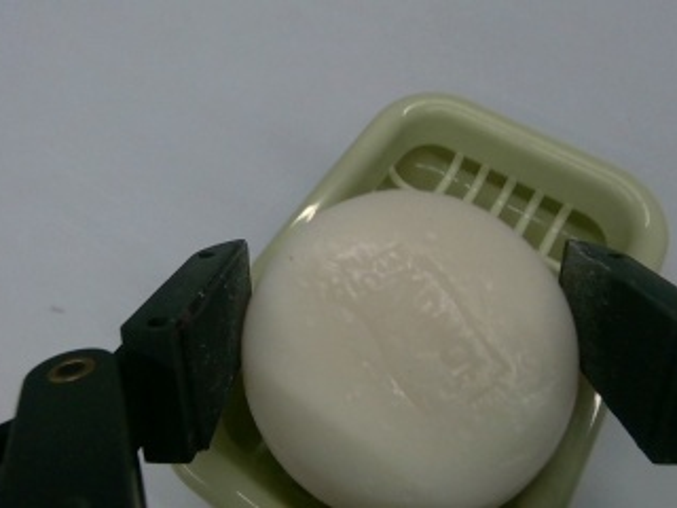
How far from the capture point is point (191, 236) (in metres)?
0.158

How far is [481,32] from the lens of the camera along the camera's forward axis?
7.51 inches

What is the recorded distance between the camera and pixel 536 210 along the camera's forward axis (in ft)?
0.434

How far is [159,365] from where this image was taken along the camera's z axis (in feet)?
0.220

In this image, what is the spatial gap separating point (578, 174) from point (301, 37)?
132mm

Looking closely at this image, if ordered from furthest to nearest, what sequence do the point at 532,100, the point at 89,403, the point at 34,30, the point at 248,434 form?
the point at 34,30
the point at 532,100
the point at 248,434
the point at 89,403

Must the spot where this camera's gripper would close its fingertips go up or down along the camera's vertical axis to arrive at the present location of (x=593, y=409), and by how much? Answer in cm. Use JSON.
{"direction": "down", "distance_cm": 2.1}

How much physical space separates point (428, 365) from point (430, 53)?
6.20 inches

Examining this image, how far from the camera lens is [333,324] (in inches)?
2.86

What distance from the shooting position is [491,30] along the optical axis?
0.627 ft

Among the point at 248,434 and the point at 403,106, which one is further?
the point at 403,106

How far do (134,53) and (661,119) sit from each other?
0.698ft

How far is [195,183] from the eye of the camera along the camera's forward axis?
167mm

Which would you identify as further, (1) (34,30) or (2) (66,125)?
(1) (34,30)

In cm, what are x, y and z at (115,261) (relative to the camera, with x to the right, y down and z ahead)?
(-7.3, 0.2, 15.6)

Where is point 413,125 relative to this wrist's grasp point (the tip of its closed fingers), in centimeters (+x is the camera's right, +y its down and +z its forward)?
(0.7, -4.4, 2.3)

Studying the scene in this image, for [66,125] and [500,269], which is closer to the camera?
[500,269]

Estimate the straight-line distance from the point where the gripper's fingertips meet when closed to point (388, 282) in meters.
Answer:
0.040

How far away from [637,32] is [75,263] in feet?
0.771

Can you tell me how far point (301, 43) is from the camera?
19.5cm

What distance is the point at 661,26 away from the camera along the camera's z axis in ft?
0.608

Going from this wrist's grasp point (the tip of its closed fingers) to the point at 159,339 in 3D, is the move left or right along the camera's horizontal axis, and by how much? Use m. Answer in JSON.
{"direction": "left", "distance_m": 0.041}

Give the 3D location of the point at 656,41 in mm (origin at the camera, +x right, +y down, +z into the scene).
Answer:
(132, -88, 182)

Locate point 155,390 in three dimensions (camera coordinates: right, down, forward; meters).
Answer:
(-0.026, 0.020, 0.068)

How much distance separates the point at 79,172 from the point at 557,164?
16.3 cm

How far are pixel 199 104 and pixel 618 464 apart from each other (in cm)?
18.5

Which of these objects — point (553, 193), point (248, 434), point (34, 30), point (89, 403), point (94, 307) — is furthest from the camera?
point (34, 30)
